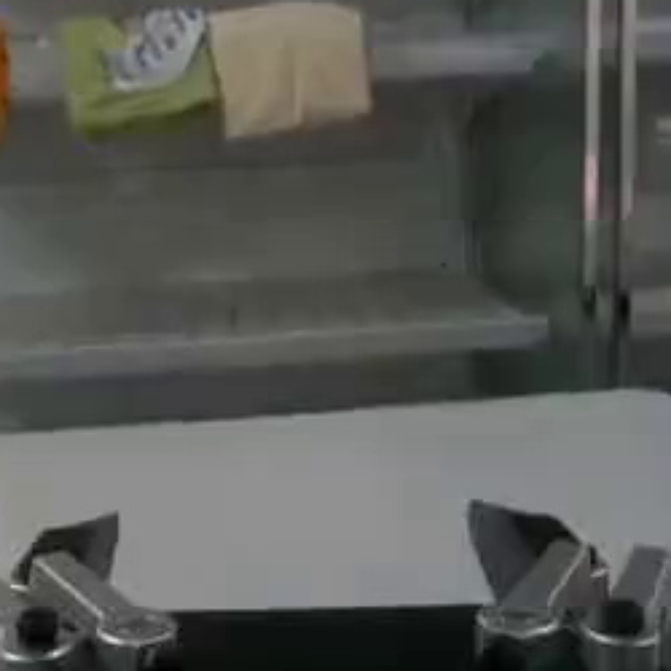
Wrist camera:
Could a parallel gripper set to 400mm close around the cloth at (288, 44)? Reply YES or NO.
YES

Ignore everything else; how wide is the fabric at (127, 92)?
Approx. 184mm

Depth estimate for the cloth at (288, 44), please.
Approx. 1116mm

